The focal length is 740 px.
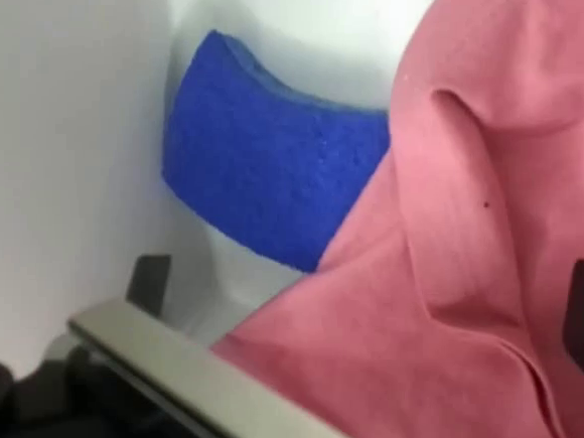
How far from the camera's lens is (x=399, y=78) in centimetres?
19.4

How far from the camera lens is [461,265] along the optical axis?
20.3 cm

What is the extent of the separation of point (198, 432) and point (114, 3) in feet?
0.605

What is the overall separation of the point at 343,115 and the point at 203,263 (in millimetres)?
113

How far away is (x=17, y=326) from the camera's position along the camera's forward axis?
0.232 meters

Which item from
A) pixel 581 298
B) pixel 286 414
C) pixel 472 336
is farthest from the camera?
pixel 472 336

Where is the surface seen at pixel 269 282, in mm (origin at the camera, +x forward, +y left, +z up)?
(313, 10, -27)

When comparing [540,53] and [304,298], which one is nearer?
[540,53]

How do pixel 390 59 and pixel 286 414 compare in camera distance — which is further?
pixel 390 59

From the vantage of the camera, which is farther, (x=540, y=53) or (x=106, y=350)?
(x=540, y=53)

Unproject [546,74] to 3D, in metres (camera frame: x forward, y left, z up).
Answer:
(0.186, -0.062, 0.036)

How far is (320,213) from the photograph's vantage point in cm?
24.6

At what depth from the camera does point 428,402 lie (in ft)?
0.708

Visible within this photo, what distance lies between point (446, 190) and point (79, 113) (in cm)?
11.9

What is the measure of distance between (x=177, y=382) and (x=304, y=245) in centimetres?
15.7

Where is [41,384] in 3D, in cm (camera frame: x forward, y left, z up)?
(11.1, 3.8, -2.5)

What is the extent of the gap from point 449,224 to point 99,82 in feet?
0.401

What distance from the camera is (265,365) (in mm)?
235

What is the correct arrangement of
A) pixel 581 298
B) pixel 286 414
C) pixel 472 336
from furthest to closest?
pixel 472 336 > pixel 581 298 > pixel 286 414

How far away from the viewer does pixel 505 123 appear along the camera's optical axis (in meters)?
0.192

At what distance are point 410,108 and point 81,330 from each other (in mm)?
112

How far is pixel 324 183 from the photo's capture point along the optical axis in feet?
0.790

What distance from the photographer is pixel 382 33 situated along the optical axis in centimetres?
22.6
